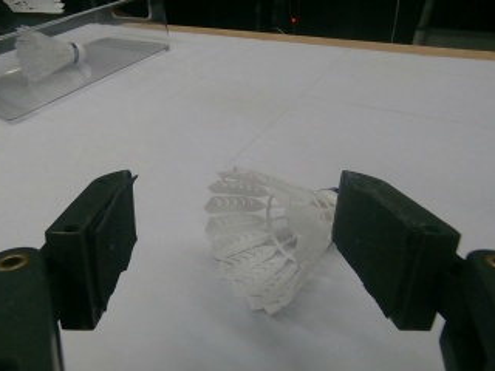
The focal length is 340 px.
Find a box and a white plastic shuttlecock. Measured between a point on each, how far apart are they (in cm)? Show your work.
Box: at (118, 28), depth ≈ 39.6 cm
White plastic shuttlecock: at (269, 226), depth ≈ 18.3 cm
Gap across the image ≈ 25.1 cm
Depth gap = 39.6 − 18.3 = 21.3 cm
Distance = √(gap across the image² + depth gap²) = √(25.1² + 21.3²) = 32.9 cm
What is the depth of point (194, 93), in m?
0.350
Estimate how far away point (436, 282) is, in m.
0.071
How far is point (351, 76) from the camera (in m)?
0.346
